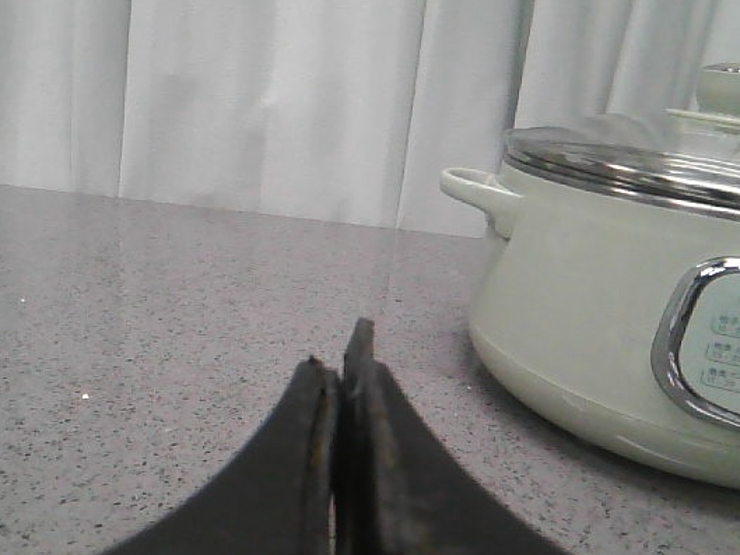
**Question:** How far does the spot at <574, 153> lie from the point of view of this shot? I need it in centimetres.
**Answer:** The spot at <574, 153> sits about 33.9 centimetres away.

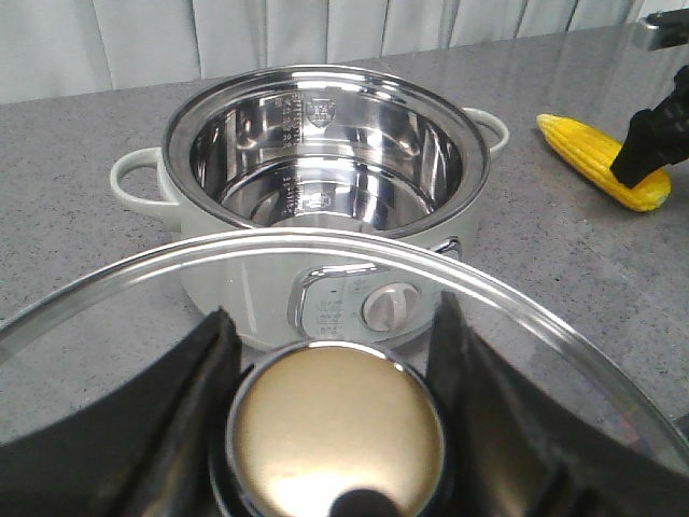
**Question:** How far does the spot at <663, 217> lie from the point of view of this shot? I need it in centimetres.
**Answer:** The spot at <663, 217> sits about 56.3 centimetres away.

